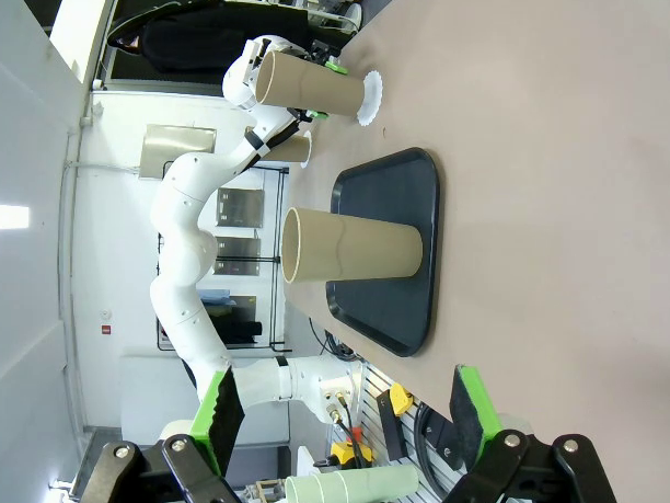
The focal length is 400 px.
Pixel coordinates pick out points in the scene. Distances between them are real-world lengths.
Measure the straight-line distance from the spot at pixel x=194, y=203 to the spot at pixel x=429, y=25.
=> 0.526m
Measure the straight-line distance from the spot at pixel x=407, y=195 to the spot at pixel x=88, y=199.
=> 4.268m
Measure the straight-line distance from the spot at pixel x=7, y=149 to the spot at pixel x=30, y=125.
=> 0.420m
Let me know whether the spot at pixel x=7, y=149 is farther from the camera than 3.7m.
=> Nope
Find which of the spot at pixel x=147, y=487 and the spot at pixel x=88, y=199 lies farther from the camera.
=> The spot at pixel x=88, y=199
